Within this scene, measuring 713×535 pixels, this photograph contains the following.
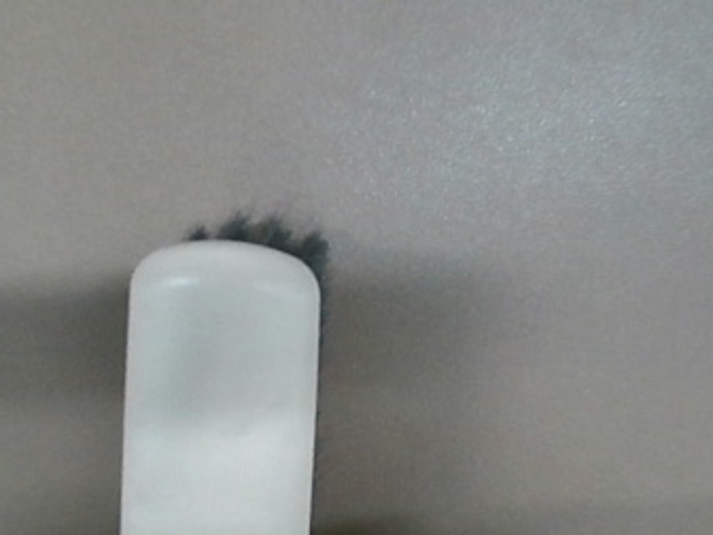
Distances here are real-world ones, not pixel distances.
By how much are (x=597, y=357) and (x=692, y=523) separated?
0.165ft

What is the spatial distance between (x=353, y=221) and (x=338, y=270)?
0.50 inches

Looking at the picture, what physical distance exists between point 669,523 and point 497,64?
0.124m

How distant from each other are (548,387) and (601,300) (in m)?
0.025

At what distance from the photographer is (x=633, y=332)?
0.206 m

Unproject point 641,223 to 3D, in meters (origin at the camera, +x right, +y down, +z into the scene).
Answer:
(0.070, -0.011, 0.205)

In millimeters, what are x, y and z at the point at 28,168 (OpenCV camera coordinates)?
(-83, -25, 206)

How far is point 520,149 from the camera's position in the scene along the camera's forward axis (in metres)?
0.204

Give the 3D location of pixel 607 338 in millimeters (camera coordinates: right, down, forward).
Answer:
(63, 18, 206)

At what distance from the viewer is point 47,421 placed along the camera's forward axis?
21.0cm

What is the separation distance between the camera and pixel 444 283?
20.6 centimetres

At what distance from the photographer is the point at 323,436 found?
0.209m

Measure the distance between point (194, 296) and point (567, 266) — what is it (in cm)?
9.5

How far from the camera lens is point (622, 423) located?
20.7cm

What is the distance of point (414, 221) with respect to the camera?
20.5 centimetres

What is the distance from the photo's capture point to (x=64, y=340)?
0.684 feet

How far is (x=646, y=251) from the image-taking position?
8.08 inches

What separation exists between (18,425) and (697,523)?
0.178m
